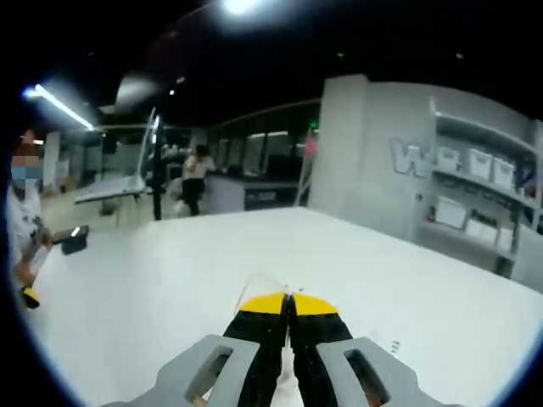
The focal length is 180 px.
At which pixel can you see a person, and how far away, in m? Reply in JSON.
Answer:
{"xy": [195, 178], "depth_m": 2.708}

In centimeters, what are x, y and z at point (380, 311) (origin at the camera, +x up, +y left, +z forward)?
(-18.9, -18.1, 25.9)

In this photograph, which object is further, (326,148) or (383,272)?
(326,148)

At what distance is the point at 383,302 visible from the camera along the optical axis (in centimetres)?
28.4

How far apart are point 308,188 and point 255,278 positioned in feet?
8.710

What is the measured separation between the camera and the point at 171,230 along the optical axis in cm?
49.0

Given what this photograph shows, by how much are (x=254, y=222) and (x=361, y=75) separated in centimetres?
290.4

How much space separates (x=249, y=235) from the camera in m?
0.558

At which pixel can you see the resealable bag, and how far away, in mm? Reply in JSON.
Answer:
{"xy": [261, 284], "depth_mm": 324}

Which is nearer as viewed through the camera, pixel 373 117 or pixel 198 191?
pixel 373 117

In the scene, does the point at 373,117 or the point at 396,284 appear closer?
the point at 396,284

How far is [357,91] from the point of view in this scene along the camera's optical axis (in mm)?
2168

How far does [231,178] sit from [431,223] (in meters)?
2.559

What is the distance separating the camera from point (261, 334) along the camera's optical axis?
0.198 ft

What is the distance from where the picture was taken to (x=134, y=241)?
0.364m

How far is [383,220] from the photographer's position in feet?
7.634

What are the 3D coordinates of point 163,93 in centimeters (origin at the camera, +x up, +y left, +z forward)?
(34.9, 35.9, 36.5)

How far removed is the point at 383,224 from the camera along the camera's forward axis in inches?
91.67

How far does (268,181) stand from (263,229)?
1928 mm
